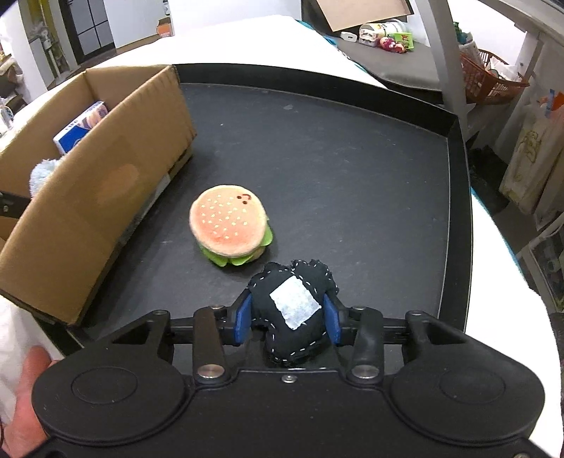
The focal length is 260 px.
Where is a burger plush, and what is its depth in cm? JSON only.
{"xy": [227, 224], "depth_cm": 16.3}
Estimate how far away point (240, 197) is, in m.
0.172
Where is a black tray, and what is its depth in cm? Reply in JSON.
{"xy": [352, 169], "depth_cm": 22.7}
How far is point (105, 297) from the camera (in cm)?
16.5
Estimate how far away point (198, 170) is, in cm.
23.0
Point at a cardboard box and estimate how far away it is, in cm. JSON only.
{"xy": [88, 197], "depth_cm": 12.6}
